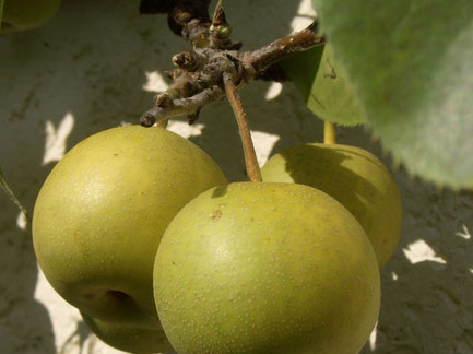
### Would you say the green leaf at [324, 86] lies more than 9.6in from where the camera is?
yes

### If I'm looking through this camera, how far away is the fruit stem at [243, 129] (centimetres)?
about 27cm

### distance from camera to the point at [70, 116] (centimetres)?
about 38cm

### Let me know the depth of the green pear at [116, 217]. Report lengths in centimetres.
about 26cm

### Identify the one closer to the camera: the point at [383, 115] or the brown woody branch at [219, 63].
the point at [383, 115]

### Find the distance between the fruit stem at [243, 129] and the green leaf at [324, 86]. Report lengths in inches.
about 2in

